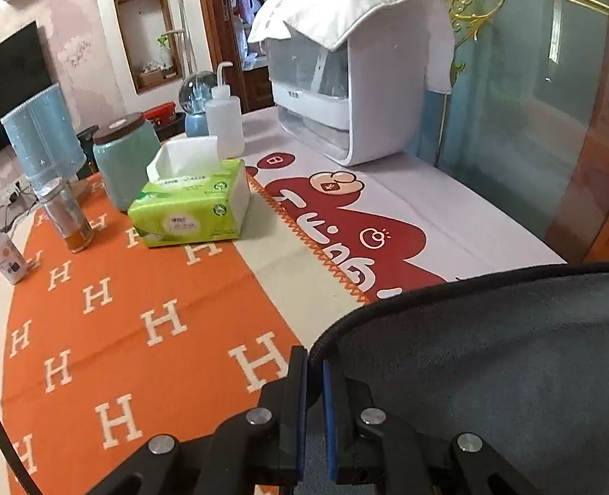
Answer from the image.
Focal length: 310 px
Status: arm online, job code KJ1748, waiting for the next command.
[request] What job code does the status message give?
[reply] The job code is KJ1748.
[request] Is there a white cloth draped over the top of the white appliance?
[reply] Yes, a white cloth is draped over the top of it.
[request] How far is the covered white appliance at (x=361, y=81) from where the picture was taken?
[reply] ~0.358 metres
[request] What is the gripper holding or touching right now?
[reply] The gripper seems to be holding nothing, though its jaws are right by the black edge of a dark grey surface.
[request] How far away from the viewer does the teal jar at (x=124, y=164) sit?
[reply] ~0.388 metres
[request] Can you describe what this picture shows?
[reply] A black gripper is in front of a table covered with an orange and cream cloth patterned with the letter H, with a green pack of tissues, several containers and a white appliance on the table.
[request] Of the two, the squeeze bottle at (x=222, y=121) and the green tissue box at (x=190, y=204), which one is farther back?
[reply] The squeeze bottle
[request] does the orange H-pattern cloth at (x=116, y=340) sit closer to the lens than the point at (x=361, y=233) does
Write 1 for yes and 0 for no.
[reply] 1
